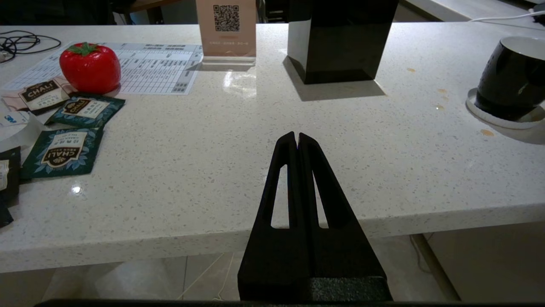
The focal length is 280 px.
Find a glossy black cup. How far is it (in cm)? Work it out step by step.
Pixel: (512, 85)
Edge pixels: (507, 120), (519, 36)
Size in the image = √((519 − 507)² + (120 − 36)²) = 85 px
Real size ≈ 12.1 cm
Depth = focal length × real size ÷ size in the image = 280 × 12.1 ÷ 85 = 39.9 cm
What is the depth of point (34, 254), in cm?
26.0
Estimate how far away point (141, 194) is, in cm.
30.0
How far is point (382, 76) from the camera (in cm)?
52.0
